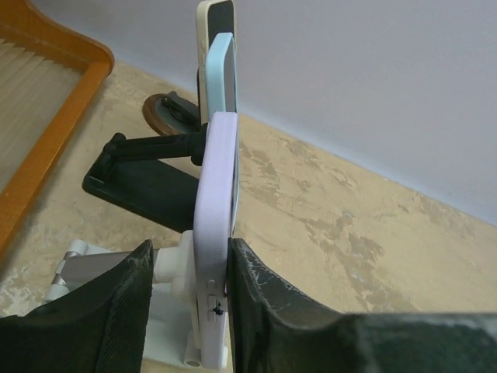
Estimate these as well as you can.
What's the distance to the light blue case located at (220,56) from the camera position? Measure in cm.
The distance from the camera to the light blue case located at (220,56) is 20.2cm.
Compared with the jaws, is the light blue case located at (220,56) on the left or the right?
To center on the light blue case located at (220,56), the arm must translate right.
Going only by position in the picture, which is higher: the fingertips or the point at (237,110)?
In the picture, the point at (237,110) appears higher than the fingertips.
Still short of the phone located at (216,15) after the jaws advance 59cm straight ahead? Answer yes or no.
No
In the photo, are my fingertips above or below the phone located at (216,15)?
The fingertips appear below the phone located at (216,15) in the photo.
